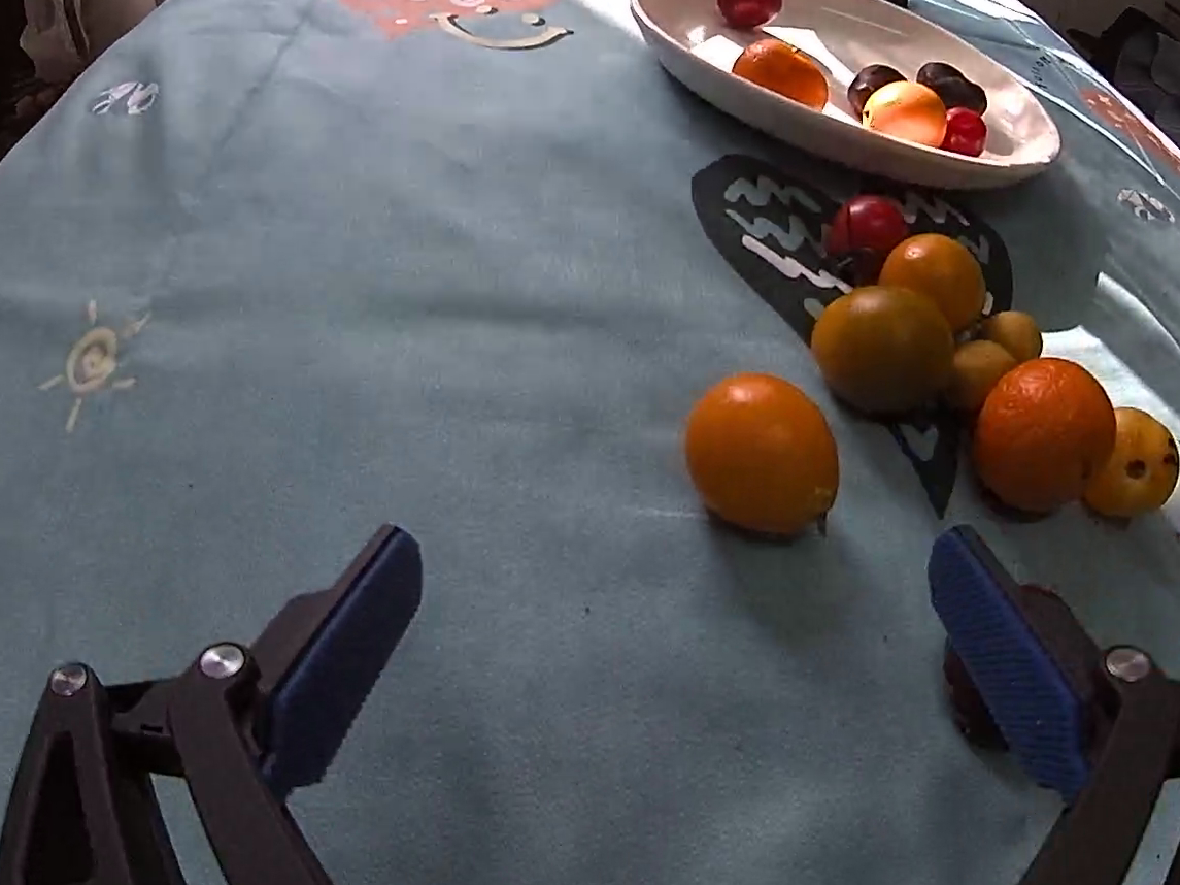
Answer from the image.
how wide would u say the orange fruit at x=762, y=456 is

3.5 cm

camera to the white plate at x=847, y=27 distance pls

39.9 cm

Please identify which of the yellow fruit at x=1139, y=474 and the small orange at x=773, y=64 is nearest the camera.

the yellow fruit

